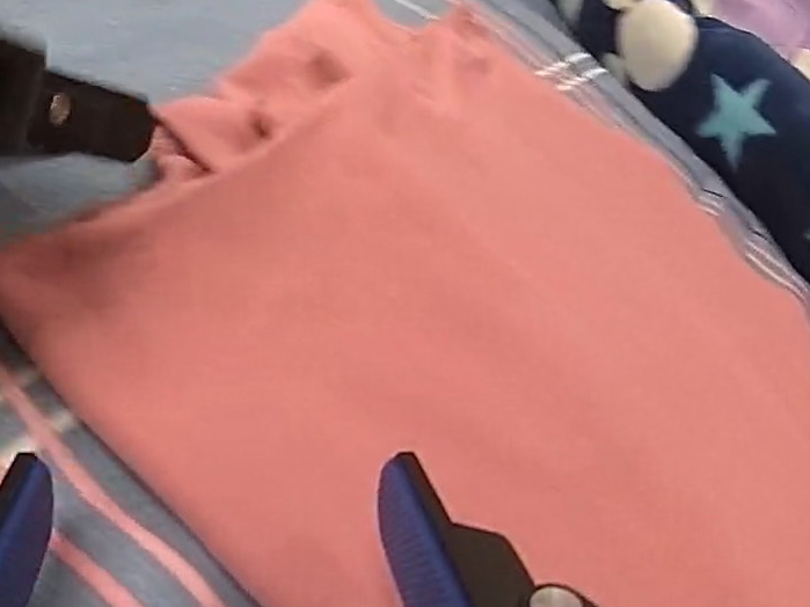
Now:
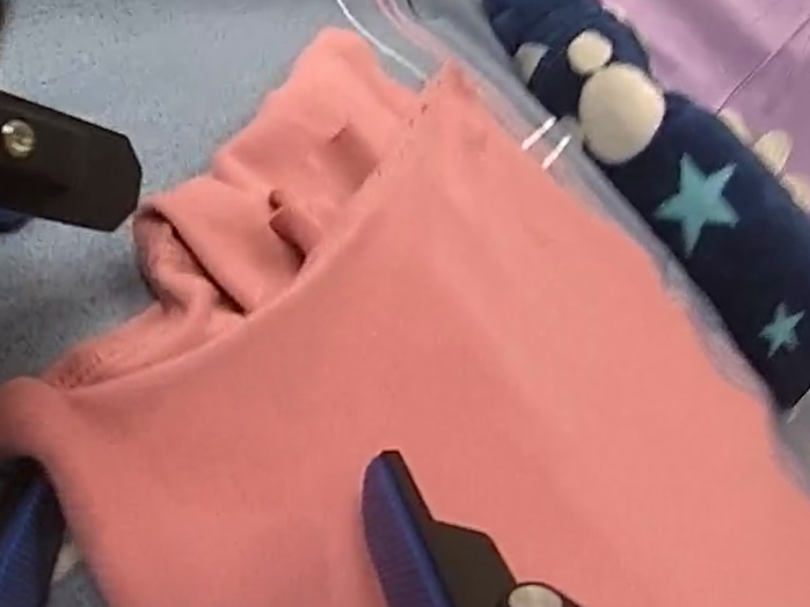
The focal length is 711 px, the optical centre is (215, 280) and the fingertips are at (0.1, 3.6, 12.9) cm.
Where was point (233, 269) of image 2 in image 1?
[213, 150]
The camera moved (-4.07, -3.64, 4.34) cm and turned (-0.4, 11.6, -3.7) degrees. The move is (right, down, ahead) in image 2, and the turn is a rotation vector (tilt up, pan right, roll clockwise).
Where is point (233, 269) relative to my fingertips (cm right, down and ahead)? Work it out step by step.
Match in image 1: (213, 150)
Lens distortion: small
Without the rotation = (213, 150) rotated by (0.4, -11.6, 3.7) degrees = (76, 138)
Disparity in x = 76 − 233 = -157 px
Pixels from centre = 76 − 215 = -139 px
Depth = (focal length × move right − pixels from centre × move ahead) ÷ disparity = (711 × (-4.07) − (-139) × 4.34) ÷ (-157) = (-2893.77 − (-603.26)) ÷ (-157) = -2290.51 ÷ (-157) = 14.6 cm
Right of the camera = (x − centre x) × depth ÷ focal length = (233 − 215) × 14.6 ÷ 711 = 0.4 cm
Down from the camera = (y − centre y) × depth ÷ focal length = (269 − 280) × 14.6 ÷ 711 = -0.2 cm
From the fingertips = (right, down, depth) − fingertips = (0.4, -0.2, 14.6) − (0.1, 3.6, 12.9) = (0.3, -3.8, 1.7) cm
Is that point where the fingertips would close? no
